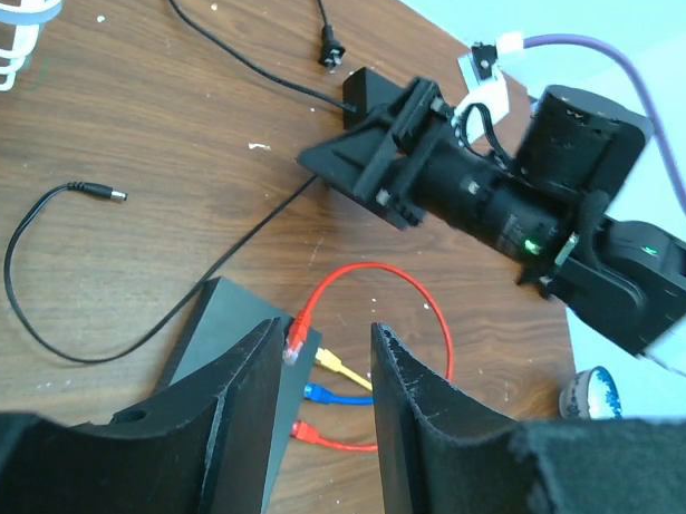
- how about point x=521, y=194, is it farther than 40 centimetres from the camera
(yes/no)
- No.
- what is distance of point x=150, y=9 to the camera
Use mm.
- 344 millimetres.
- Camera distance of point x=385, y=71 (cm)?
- 52.9 centimetres.
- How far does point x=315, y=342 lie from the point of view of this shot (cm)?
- 35.1 centimetres.
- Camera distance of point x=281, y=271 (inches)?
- 14.7 inches.
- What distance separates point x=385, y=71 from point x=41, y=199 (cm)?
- 40.1 centimetres.
